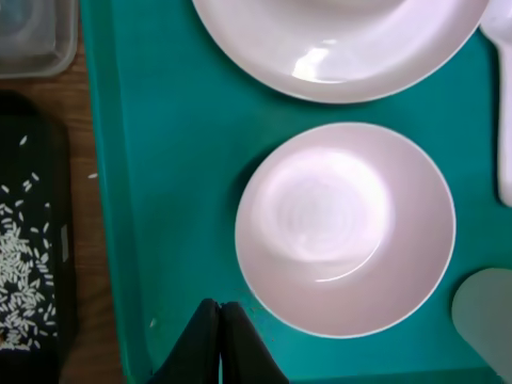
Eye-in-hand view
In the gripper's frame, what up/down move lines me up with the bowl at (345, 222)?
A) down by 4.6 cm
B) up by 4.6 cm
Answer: A
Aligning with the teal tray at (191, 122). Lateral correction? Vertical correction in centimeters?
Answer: Left by 1.9 cm; up by 1.4 cm
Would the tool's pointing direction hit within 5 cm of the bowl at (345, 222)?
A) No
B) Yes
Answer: A
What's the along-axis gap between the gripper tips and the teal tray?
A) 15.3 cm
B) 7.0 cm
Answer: A
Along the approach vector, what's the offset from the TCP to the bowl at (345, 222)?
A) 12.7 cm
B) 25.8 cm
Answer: A
